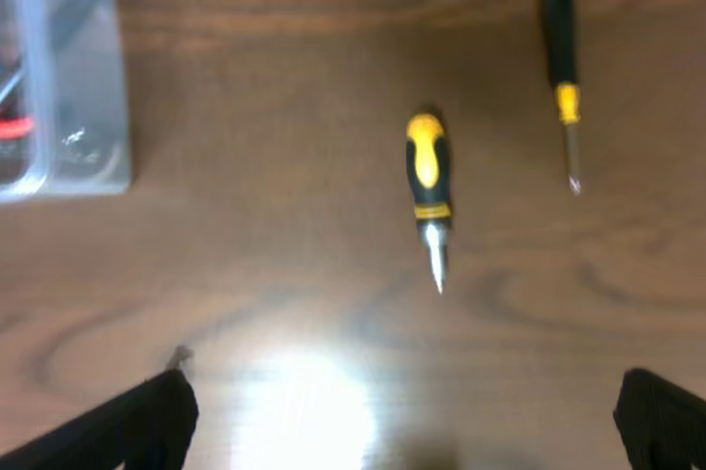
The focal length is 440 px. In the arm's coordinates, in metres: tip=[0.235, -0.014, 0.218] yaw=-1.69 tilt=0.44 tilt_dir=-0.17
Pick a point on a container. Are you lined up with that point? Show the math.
Container: pixel (56, 86)
Spot straight below the gripper: (396, 295)
Error right in the image ≈ -0.183 m
Error up in the image ≈ 0.120 m
Image right, in the arm's axes = (cos(yaw), sin(yaw)) = (cos(-1.69), sin(-1.69)) = (-0.119, -0.993)
Image up, in the arm's axes = (-sin(yaw), cos(yaw)) = (0.993, -0.119)
Move = error right * image right + error up * image up = -0.183 * (-0.119, -0.993) + 0.120 * (0.993, -0.119) = (0.141, 0.167) m
Goal = tip + move = (0.235, -0.014) + (0.141, 0.167) = (0.376, 0.153) m
Length of the move = sqrt(0.141^2 + 0.167^2) = 0.219 m
Lined up (within 0.02 m)? 0.219 >= 0.02, so no
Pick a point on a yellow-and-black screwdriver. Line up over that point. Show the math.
Yellow-and-black screwdriver: pixel (428, 165)
Spot straight below the gripper: (396, 295)
Error right in the image ≈ 0.021 m
Error up in the image ≈ 0.089 m
Image right, in the arm's axes = (cos(yaw), sin(yaw)) = (cos(-1.69), sin(-1.69)) = (-0.119, -0.993)
Image up, in the arm's axes = (-sin(yaw), cos(yaw)) = (0.993, -0.119)
Move = error right * image right + error up * image up = 0.021 * (-0.119, -0.993) + 0.089 * (0.993, -0.119) = (0.086, -0.031) m
Goal = tip + move = (0.235, -0.014) + (0.086, -0.031) = (0.321, -0.045) m
Length of the move = sqrt(0.086^2 + (-0.031)^2) = 0.091 m
Already lined up (within 0.02 m)? 0.091 >= 0.02, so no
